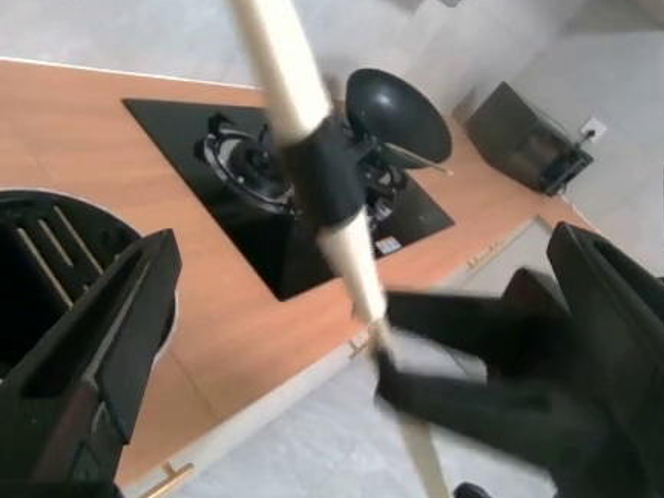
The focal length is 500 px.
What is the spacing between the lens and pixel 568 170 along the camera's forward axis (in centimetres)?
170.9

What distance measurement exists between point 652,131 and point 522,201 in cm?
51.3

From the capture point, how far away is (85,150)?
26.66 inches

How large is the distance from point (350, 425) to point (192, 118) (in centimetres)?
118.2

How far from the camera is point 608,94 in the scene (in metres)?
1.706

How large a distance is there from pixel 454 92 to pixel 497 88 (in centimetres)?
19.9

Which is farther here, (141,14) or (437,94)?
(437,94)

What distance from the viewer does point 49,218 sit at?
30.9cm

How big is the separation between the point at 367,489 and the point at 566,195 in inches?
49.00

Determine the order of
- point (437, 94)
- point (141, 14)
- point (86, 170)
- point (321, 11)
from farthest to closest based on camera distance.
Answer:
point (437, 94) > point (321, 11) > point (141, 14) > point (86, 170)

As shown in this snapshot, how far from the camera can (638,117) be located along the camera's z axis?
1.674 m

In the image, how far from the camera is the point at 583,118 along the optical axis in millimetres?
1767

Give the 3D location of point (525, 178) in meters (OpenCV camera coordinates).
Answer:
(0.664, -0.243, 1.733)

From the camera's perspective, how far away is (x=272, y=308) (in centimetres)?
67.7

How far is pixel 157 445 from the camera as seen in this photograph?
46.2 centimetres

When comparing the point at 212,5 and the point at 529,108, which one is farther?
the point at 529,108

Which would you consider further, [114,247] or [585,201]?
[585,201]

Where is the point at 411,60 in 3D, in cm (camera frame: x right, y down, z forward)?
(21.0, -50.2, 134.7)

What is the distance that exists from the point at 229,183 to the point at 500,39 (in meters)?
1.166

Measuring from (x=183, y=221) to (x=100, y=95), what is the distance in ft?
0.880

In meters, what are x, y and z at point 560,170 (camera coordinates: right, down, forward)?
(0.779, -0.267, 1.716)

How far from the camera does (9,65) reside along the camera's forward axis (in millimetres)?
701

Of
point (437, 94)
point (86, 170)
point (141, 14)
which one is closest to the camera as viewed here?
point (86, 170)
